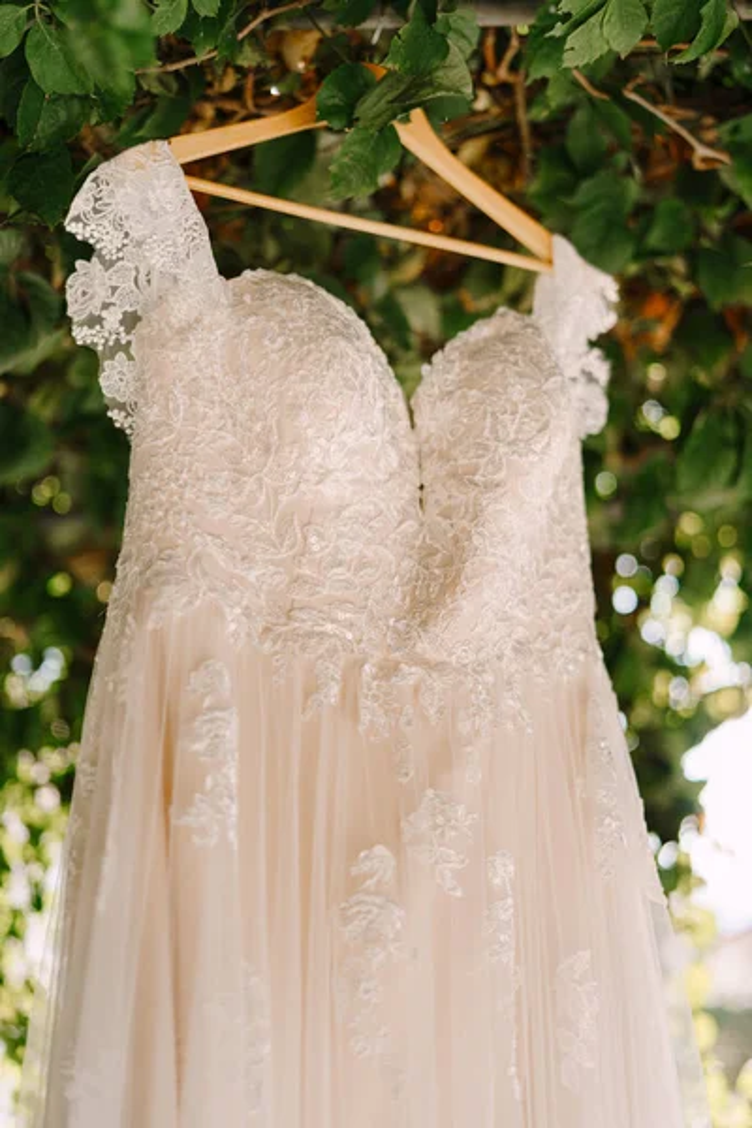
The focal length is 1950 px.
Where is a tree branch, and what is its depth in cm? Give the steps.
Position in the image: (668, 121)
Edge pixels: (574, 70), (728, 164)
Span in the image = √((728 - 574)² + (164 - 70)²) = 180 px
Actual span ≈ 19.4 cm
Depth = focal length · actual span / span in the image = 1950 · 19.4 / 180 = 210.2 cm
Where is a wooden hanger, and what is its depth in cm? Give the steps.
Position in the image: (414, 143)
Edge pixels: (177, 136), (549, 234)
Span in the image = √((549 - 177)² + (234 - 136)²) = 385 px
Actual span ≈ 37.3 cm
Depth = focal length · actual span / span in the image = 1950 · 37.3 / 385 = 188.9 cm
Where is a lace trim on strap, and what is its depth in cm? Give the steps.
Position in the image: (132, 262)
Edge pixels: (113, 420), (151, 141)
Span in the image = √((151 - 113)² + (420 - 141)²) = 282 px
Actual span ≈ 24.5 cm
Depth = focal length · actual span / span in the image = 1950 · 24.5 / 282 = 169.4 cm
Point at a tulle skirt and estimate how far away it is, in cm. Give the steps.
Position in the image: (348, 912)
Edge pixels: (61, 867), (670, 963)
Span in the image = √((670 - 61)² + (963 - 867)²) = 617 px
Actual span ≈ 52.3 cm
Depth = focal length · actual span / span in the image = 1950 · 52.3 / 617 = 165.3 cm
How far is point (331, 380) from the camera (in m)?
1.746
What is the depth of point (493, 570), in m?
1.805
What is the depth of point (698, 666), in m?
2.407
